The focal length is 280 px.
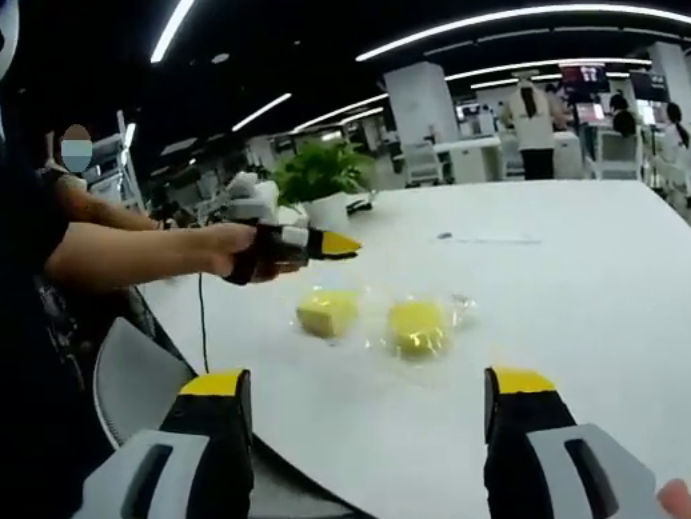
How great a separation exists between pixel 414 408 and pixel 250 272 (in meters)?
0.266

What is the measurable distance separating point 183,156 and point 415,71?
4932 mm

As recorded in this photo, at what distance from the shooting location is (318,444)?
258 millimetres

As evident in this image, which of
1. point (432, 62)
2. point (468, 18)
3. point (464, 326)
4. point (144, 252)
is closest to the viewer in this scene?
point (144, 252)

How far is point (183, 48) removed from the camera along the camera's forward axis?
2160 mm

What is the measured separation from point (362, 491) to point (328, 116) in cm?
589.3

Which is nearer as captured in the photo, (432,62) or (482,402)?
(482,402)

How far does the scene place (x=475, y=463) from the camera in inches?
7.24

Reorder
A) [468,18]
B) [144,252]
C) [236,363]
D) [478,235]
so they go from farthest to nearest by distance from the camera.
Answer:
1. [468,18]
2. [478,235]
3. [236,363]
4. [144,252]

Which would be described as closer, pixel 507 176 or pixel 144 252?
pixel 144 252

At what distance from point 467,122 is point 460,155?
271.6 centimetres

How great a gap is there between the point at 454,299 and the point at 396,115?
553.6 cm

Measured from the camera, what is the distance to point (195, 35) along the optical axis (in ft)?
6.666

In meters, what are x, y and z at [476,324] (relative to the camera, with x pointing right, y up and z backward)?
(0.182, -0.093, -0.357)

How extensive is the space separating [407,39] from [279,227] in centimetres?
427.7

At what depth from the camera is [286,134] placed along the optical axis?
514.5cm

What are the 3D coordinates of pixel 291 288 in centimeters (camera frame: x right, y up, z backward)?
(-12.6, -6.8, -64.8)

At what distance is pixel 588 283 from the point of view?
12.77 inches

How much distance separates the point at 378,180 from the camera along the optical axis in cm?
538.9

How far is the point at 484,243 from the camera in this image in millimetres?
569

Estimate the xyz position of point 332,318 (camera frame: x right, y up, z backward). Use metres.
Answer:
(-0.020, -0.091, -0.432)

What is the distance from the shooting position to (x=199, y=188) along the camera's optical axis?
500.3cm

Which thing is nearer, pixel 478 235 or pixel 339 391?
pixel 339 391
